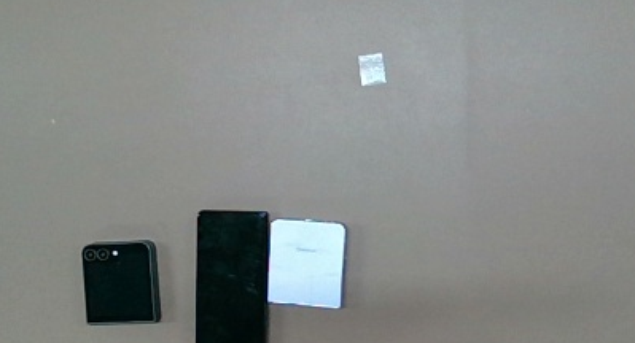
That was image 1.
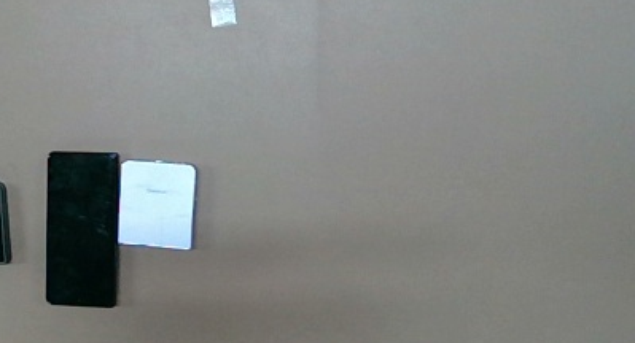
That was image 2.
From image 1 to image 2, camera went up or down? down
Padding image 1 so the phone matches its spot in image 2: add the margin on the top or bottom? bottom
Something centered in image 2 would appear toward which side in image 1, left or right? right
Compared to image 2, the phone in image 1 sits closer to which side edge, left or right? right
